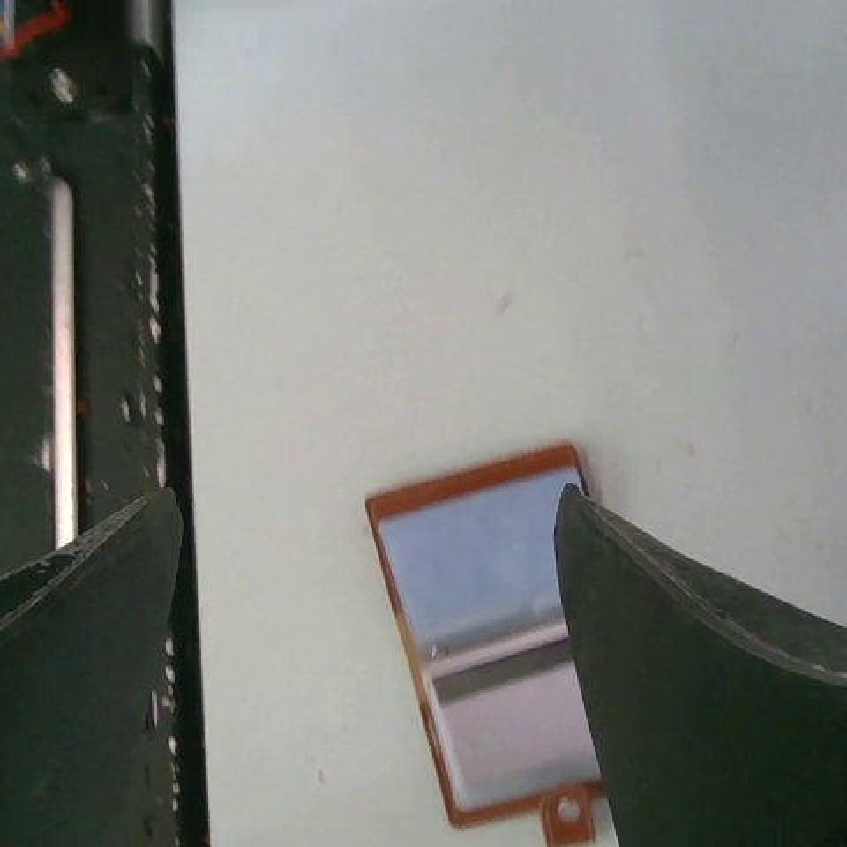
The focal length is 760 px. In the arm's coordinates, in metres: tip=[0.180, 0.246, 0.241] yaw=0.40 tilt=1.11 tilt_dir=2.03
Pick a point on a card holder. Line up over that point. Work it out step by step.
Card holder: pixel (463, 524)
Spot straight below the gripper: (418, 557)
Error right in the picture ≈ 0.021 m
Error up in the picture ≈ 0.015 m
Picture right, in the arm's axes = (cos(yaw), sin(yaw)) = (cos(0.40), sin(0.40)) = (0.921, 0.389)
Picture up, in the arm's axes = (-sin(yaw), cos(yaw)) = (-0.389, 0.921)
Move = error right * picture right + error up * picture up = 0.021 * (0.921, 0.389) + 0.015 * (-0.389, 0.921) = (0.014, 0.022) m
Target = tip + move = (0.180, 0.246) + (0.014, 0.022) = (0.194, 0.268) m
Length of the move = sqrt(0.014^2 + 0.022^2) = 0.026 m
Already lined up (within 0.02 m)? 0.026 >= 0.02, so no
